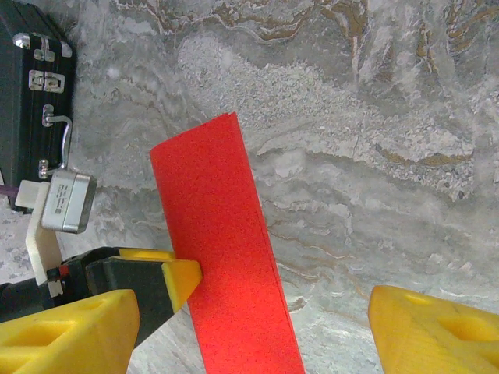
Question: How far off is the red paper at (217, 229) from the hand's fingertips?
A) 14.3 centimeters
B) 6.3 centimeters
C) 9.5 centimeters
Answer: A

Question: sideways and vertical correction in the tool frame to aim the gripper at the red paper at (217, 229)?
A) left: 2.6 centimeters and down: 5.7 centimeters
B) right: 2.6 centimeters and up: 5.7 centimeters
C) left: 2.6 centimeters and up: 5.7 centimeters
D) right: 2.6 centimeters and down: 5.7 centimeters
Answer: A

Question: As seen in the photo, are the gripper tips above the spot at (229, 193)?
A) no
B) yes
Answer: A

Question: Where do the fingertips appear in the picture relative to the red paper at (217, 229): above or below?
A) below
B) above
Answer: A

